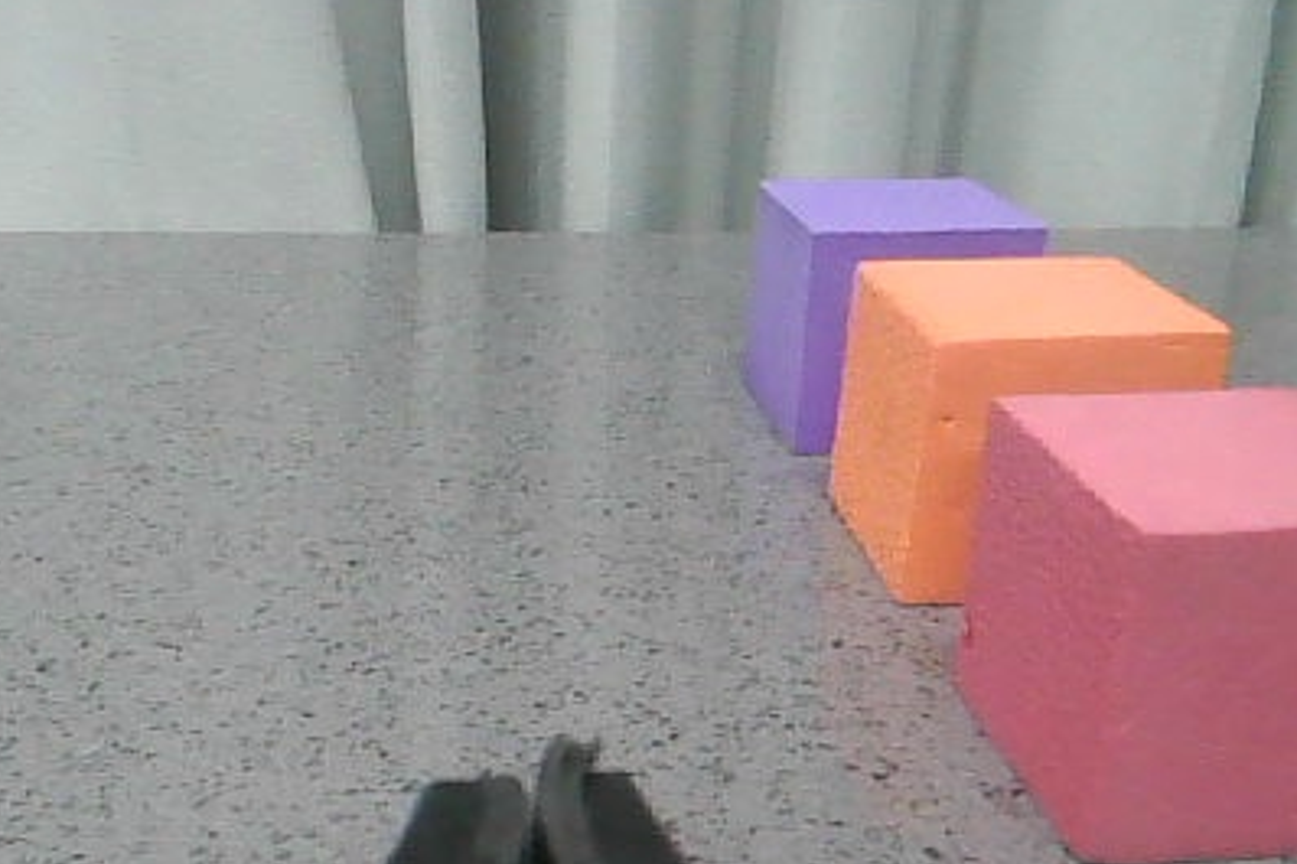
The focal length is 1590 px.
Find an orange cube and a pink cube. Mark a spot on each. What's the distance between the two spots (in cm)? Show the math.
Orange cube: pixel (953, 337), depth ≈ 31.9 cm
Pink cube: pixel (1226, 614), depth ≈ 23.9 cm
Offset in the image plane ≈ 5.3 cm
Depth offset = 31.9 - 23.9 = 8.0 cm
Total distance = √(offset in the image plane² + depth offset²) = √(5.3² + 8.0²) = 9.6 cm
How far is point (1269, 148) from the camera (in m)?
0.66
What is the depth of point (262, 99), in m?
0.61
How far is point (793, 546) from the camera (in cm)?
36.8
